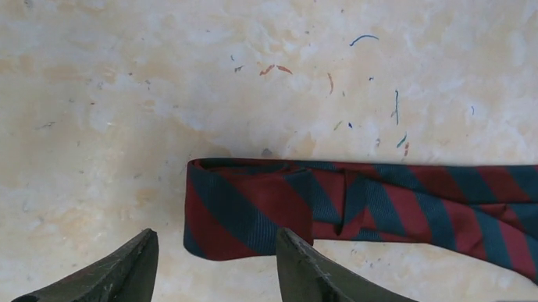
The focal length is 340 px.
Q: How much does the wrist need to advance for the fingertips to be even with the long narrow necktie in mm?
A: Roughly 74 mm
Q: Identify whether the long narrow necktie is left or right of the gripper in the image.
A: Right
